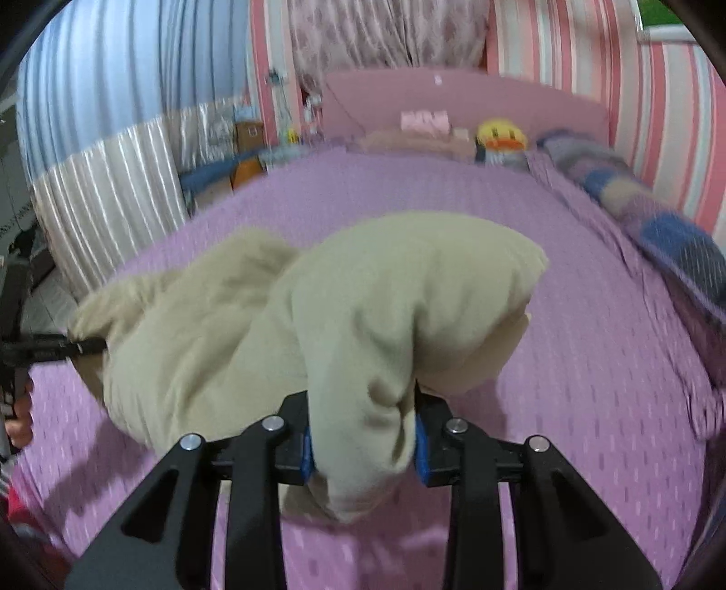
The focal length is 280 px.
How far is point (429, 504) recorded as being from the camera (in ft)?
0.69

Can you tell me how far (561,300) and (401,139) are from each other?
127.0cm

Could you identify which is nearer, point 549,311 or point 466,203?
point 549,311

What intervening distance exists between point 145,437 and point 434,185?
939 millimetres

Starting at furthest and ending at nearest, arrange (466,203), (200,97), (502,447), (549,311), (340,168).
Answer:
(200,97), (340,168), (466,203), (549,311), (502,447)

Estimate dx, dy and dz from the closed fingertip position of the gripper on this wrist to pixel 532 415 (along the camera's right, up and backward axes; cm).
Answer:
(19.8, -10.1, -13.7)

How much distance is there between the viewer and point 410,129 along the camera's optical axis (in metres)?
1.34

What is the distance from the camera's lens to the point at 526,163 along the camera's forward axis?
1.09 m

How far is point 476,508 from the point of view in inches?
1.73

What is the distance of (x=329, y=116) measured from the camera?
5.169 ft

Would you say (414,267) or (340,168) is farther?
(340,168)

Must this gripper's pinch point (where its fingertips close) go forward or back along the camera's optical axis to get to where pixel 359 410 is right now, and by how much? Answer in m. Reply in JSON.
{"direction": "back", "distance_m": 0.063}

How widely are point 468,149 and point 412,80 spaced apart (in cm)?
58.7

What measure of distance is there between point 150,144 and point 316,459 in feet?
5.81

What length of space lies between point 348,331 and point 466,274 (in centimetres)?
3.7

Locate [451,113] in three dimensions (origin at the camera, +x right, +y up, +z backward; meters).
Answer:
(0.501, 1.073, -1.304)

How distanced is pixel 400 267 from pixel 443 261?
0.01 metres

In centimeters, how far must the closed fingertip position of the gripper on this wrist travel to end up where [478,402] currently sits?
22.4

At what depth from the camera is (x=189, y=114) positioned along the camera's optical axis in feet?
4.37

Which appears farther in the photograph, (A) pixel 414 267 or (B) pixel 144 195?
(B) pixel 144 195

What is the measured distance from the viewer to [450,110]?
1298 millimetres

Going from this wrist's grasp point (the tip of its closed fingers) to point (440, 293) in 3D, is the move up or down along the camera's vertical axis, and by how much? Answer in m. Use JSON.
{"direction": "up", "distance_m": 0.038}

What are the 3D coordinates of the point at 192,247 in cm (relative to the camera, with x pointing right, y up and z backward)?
(-45.1, 13.5, -62.5)

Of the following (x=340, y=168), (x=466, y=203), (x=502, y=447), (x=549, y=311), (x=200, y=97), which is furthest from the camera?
(x=200, y=97)

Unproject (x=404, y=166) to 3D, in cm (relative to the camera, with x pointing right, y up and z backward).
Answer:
(16.2, 54.3, -105.0)

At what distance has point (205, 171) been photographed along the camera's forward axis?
1502 millimetres

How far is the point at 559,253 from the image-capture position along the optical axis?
52.4cm
